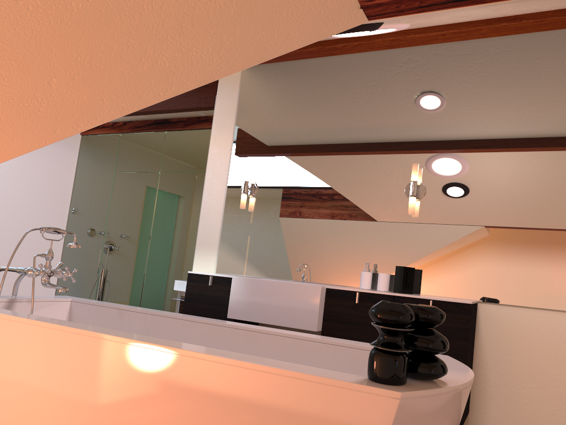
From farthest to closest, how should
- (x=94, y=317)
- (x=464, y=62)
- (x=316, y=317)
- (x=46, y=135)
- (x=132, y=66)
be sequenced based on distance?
(x=464, y=62), (x=316, y=317), (x=94, y=317), (x=46, y=135), (x=132, y=66)

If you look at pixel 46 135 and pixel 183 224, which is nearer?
pixel 46 135

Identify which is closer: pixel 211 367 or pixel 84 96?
pixel 84 96

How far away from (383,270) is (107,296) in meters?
3.63

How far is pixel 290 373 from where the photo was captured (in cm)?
130

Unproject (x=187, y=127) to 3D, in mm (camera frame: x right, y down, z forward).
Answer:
(-1057, -1158, 5430)

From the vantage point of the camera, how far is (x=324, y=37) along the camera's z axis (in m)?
1.24

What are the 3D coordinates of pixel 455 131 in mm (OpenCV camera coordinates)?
(1096, -640, 3118)

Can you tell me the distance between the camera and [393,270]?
124 inches

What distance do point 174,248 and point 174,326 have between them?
3.02 metres

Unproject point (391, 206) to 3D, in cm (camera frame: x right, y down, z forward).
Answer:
(71, -17, 322)

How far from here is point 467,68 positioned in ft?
10.4

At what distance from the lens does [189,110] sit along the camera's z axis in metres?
4.23

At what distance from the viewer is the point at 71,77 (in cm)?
105

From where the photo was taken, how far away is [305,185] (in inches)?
138

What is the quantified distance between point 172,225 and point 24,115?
4.28 meters

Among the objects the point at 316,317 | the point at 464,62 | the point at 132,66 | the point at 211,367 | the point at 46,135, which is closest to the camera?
the point at 132,66

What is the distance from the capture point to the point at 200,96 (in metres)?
4.12

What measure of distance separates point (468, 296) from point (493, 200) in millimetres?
598

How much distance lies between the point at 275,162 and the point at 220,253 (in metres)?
0.80

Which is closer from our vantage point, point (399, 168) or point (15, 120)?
point (15, 120)

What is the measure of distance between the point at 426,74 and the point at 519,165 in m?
0.87

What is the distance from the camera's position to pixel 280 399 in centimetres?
130
